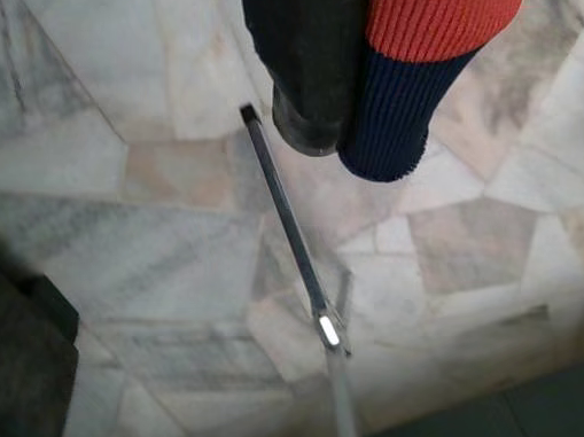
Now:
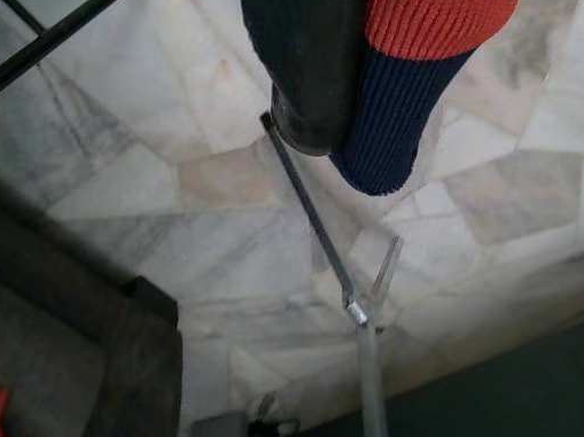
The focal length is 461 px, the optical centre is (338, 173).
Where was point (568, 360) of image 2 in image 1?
[513, 419]
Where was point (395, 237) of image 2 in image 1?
[346, 272]
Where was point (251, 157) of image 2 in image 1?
[218, 152]
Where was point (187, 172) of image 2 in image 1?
[140, 155]
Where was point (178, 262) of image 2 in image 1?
[96, 263]
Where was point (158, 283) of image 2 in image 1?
[63, 287]
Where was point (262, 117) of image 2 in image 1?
[243, 109]
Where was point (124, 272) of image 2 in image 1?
[24, 266]
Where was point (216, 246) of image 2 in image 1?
[148, 250]
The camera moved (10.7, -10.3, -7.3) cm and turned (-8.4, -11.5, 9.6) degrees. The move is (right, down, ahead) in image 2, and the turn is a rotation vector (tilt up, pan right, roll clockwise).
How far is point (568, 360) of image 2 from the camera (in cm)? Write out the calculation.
In image 1: (513, 419)
Lens distortion: small
With the camera's turn undone = (513, 419) rotated by (8.4, 11.5, -9.6) degrees = (650, 318)
Disparity in x = 650 − 568 = 82 px
Pixels from centre = 650 − 338 = 312 px
Depth = (focal length × move right − pixels from centre × move ahead) ÷ disparity = (461 × 10.7 − 312 × (-7.3)) ÷ 82 = (4932.7 − (-2277.6)) ÷ 82 = 7210.3 ÷ 82 = 87.9 cm
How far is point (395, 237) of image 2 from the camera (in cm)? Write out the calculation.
In image 1: (346, 272)
Lens distortion: small
With the camera's turn undone = (346, 272) rotated by (8.4, 11.5, -9.6) degrees = (450, 194)
Disparity in x = 450 − 395 = 55 px
Pixels from centre = 450 − 338 = 112 px
Depth = (focal length × move right − pixels from centre × move ahead) ÷ disparity = (461 × 10.7 − 112 × (-7.3)) ÷ 55 = (4932.7 − (-817.6)) ÷ 55 = 5750.3 ÷ 55 = 104.6 cm
